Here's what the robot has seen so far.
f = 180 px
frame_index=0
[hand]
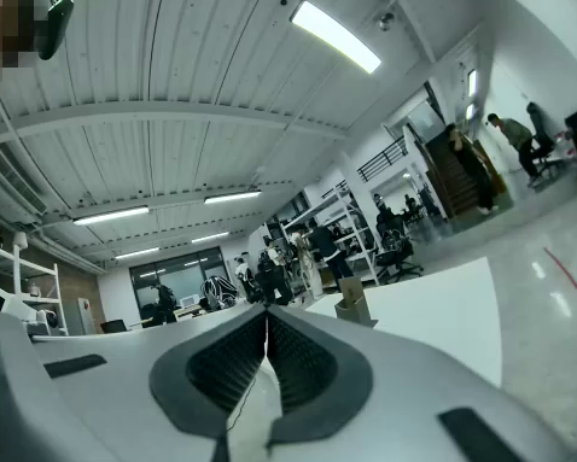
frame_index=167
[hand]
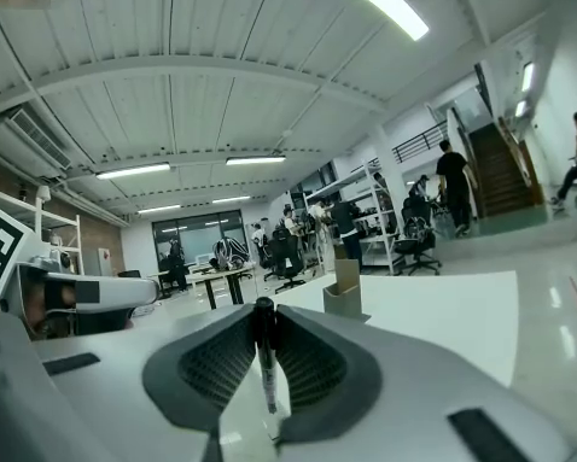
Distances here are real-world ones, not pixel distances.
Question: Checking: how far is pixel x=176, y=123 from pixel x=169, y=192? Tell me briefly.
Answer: 2.71 m

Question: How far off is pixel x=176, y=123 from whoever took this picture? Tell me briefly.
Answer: I'd estimate 2.03 m.

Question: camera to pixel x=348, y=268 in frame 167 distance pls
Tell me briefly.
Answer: Estimated at 0.46 m.

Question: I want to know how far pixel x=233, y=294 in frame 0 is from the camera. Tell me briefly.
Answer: About 2.15 m from the camera.

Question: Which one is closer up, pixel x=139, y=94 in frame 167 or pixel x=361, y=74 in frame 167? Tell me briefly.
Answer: Looks like pixel x=139, y=94 in frame 167.

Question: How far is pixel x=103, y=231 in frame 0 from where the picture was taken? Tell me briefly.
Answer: It's about 2.77 m away.

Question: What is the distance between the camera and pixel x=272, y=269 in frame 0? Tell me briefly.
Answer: 3.01 m or so.

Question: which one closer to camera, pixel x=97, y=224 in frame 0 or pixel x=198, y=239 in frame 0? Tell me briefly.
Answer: That would be pixel x=97, y=224 in frame 0.

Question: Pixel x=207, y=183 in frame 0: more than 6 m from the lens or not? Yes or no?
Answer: no

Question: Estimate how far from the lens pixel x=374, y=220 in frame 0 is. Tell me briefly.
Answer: That's 3.28 m.

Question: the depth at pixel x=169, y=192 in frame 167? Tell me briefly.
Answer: Its depth is about 4.16 m.

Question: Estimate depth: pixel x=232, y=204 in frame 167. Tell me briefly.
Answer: It's about 4.89 m away.

